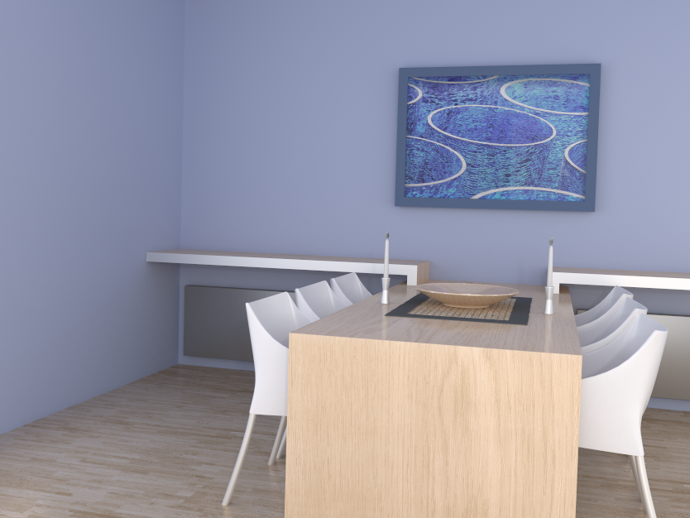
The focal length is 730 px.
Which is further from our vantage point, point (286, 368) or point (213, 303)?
point (213, 303)

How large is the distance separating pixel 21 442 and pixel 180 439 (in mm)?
750

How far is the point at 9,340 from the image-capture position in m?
3.70

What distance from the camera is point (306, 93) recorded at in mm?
5008

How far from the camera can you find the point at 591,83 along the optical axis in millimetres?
4432

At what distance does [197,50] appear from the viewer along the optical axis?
521 cm

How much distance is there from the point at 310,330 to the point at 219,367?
9.08 ft

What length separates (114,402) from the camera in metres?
4.31

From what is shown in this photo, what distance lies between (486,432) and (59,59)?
9.82 feet

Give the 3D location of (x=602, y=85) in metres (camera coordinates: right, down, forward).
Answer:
(1.59, -1.07, 4.48)

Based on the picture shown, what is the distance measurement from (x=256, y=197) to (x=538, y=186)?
192 centimetres

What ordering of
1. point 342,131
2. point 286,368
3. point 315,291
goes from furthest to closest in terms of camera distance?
point 342,131 > point 315,291 > point 286,368

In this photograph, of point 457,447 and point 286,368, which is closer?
point 457,447

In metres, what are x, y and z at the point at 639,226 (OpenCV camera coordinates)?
(1.80, -0.20, 4.47)

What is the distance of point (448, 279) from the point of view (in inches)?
190

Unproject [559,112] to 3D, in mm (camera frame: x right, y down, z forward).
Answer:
(1326, -902, 4493)

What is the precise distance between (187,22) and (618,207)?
3.21 m

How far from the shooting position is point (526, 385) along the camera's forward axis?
2416mm

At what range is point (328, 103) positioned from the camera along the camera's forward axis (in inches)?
196

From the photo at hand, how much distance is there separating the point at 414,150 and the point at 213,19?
175cm

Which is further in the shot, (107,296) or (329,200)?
(329,200)

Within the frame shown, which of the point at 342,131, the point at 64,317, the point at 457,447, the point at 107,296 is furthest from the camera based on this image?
the point at 342,131

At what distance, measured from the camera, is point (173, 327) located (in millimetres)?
5294
